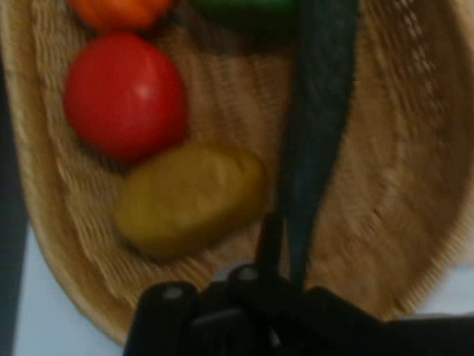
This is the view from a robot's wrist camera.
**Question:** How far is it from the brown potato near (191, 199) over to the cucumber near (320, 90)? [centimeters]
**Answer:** About 9.7 centimeters

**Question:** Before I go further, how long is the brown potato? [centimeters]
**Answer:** About 9.2 centimeters

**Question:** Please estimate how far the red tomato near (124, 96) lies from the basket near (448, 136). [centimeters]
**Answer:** About 18.5 centimeters

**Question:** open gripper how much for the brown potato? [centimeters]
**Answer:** About 6.3 centimeters

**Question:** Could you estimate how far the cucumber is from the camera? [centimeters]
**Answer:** About 31.7 centimeters

